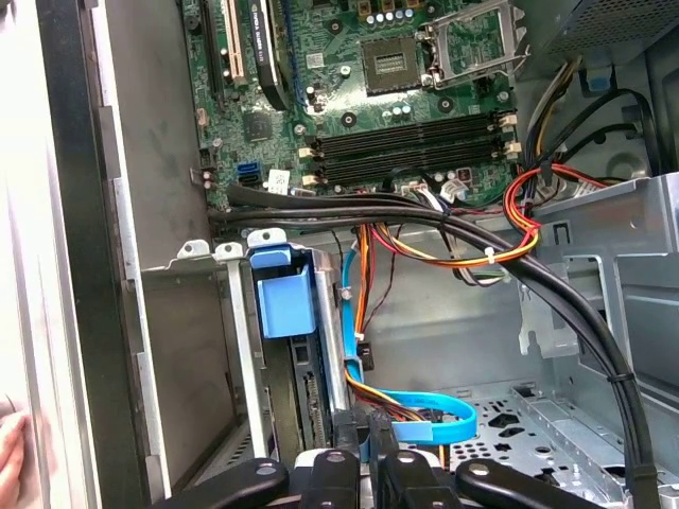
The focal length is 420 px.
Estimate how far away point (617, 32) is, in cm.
26.8
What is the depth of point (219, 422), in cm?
29.1
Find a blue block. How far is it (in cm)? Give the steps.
Pixel: (286, 304)
Edges: (282, 277), (290, 335)
Span in the image = sqrt((290 - 282)^2 + (335 - 277)^2) = 59 px
Physical span: about 2.6 cm
Distance from the camera = focal length * physical span / span in the image = 420 * 2.6 / 59 = 18.5 cm
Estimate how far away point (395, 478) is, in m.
0.103
